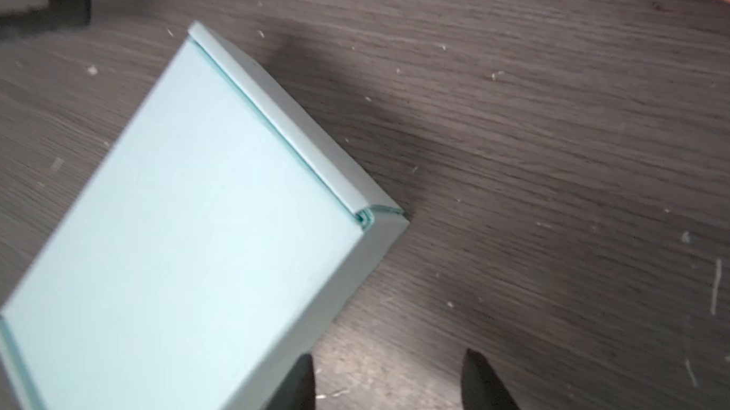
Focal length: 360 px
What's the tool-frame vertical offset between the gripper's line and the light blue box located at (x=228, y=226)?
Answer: 1.5 cm up
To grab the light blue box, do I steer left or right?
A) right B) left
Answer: B
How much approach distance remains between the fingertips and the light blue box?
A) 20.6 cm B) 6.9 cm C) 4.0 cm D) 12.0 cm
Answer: C
